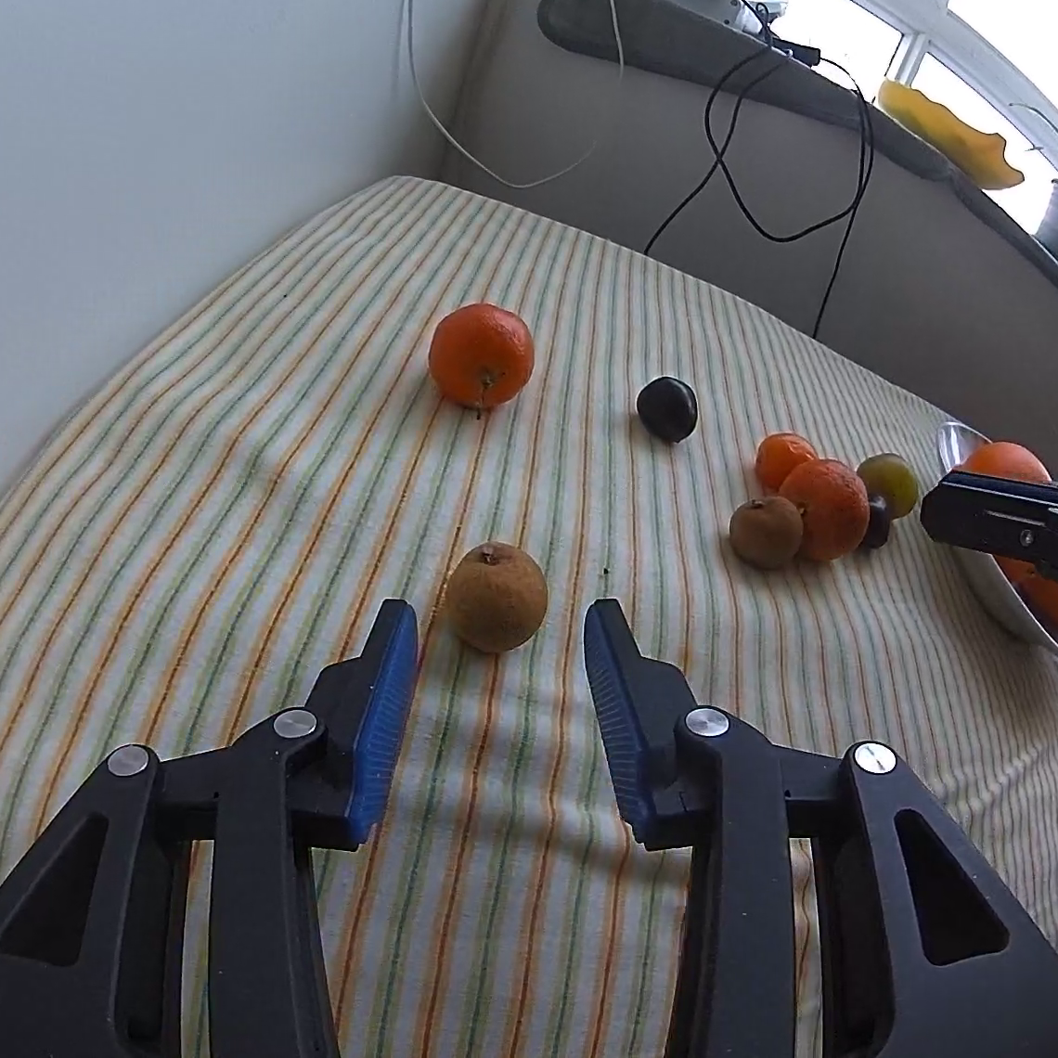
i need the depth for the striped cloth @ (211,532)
It's about 138mm away.
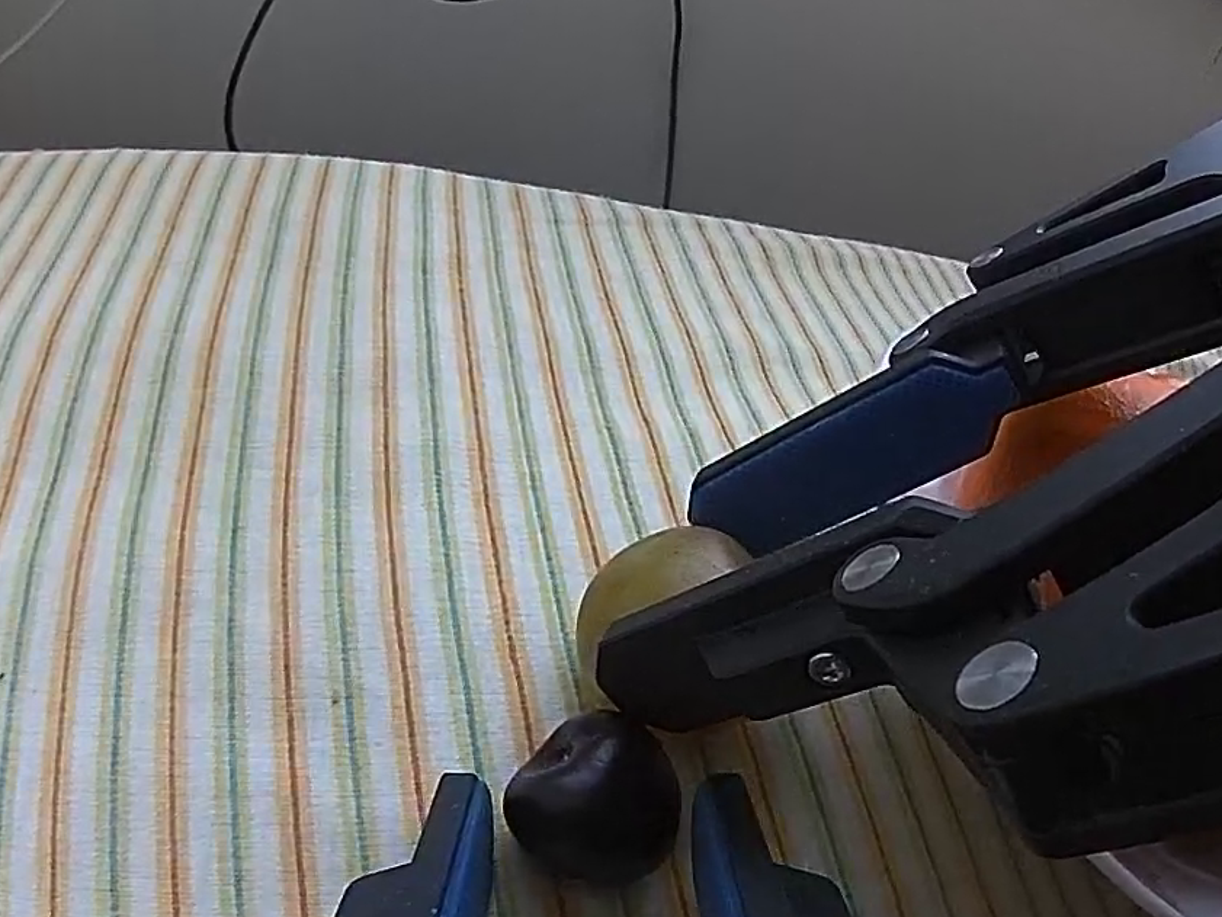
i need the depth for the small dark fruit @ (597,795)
It's about 115mm away.
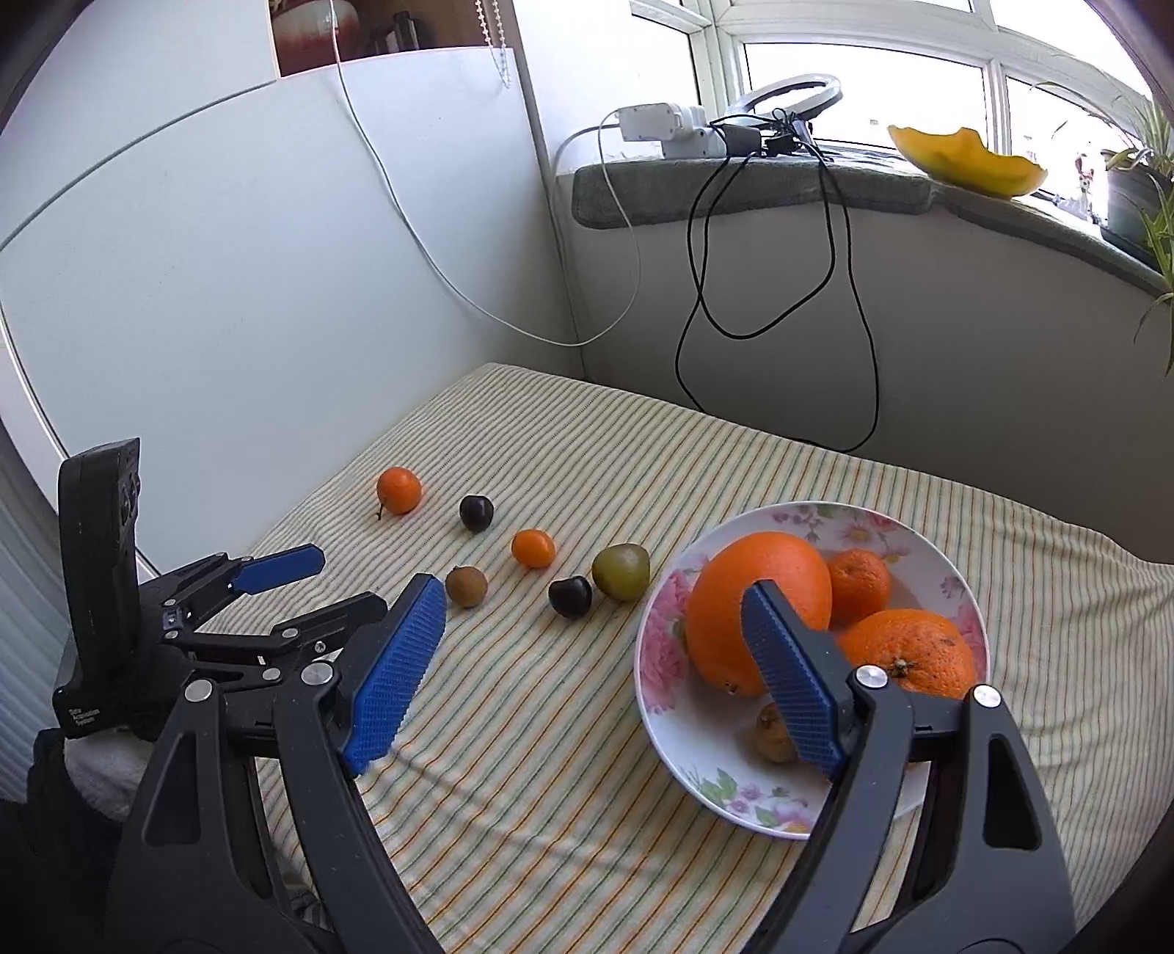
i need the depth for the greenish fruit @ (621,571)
It's about 235mm away.
